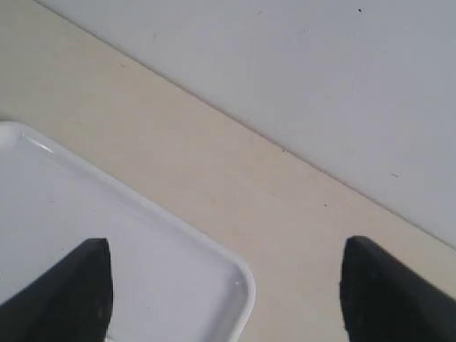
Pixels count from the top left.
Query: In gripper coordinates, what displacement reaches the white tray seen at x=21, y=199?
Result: Left: 156 mm; down: 86 mm; forward: 210 mm
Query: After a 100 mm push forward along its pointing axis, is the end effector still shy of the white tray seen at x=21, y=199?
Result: Yes
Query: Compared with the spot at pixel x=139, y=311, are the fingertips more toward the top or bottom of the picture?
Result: Top
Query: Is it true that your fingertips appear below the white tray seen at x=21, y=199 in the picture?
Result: Yes
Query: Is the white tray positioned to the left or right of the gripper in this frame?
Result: Left
